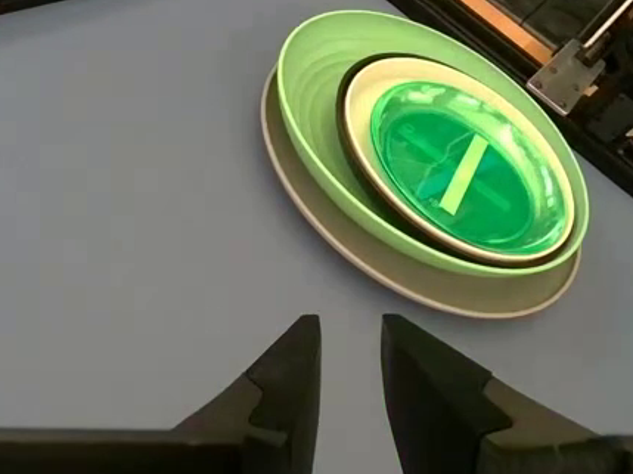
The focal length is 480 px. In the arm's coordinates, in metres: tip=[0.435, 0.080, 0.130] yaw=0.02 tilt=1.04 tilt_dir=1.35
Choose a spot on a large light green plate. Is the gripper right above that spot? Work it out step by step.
Large light green plate: pixel (347, 36)
Going straight down, the gripper lands at: (213, 467)
Offset right in the picture ≈ 0.059 m
Offset up in the picture ≈ 0.309 m
Picture right, in the arm's axes = (cos(yaw), sin(yaw)) = (cos(0.02), sin(0.02)) = (1.000, 0.020)
Picture up, in the arm's axes = (-sin(yaw), cos(yaw)) = (-0.020, 1.000)
Move = offset right · picture right + offset up · picture up = 0.059 · (1.000, 0.020) + 0.309 · (-0.020, 1.000) = (0.053, 0.310) m
Goal = tip + move = (0.435, 0.080) + (0.053, 0.310) = (0.488, 0.390) m
Distance to move = √(0.053² + 0.310²) = 0.314 m
Lined up (within 0.02 m)? 0.314 ≥ 0.02, so no
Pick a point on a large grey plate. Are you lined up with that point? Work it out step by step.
Large grey plate: pixel (484, 297)
Going straight down, the gripper lands at: (213, 467)
Offset right in the picture ≈ 0.154 m
Offset up in the picture ≈ 0.106 m
Picture right, in the arm's axes = (cos(yaw), sin(yaw)) = (cos(0.02), sin(0.02)) = (1.000, 0.020)
Picture up, in the arm's axes = (-sin(yaw), cos(yaw)) = (-0.020, 1.000)
Move = offset right · picture right + offset up · picture up = 0.154 · (1.000, 0.020) + 0.106 · (-0.020, 1.000) = (0.152, 0.109) m
Goal = tip + move = (0.435, 0.080) + (0.152, 0.109) = (0.587, 0.189) m
Distance to move = √(0.152² + 0.109²) = 0.187 m
Lined up (within 0.02 m)? 0.187 ≥ 0.02, so no
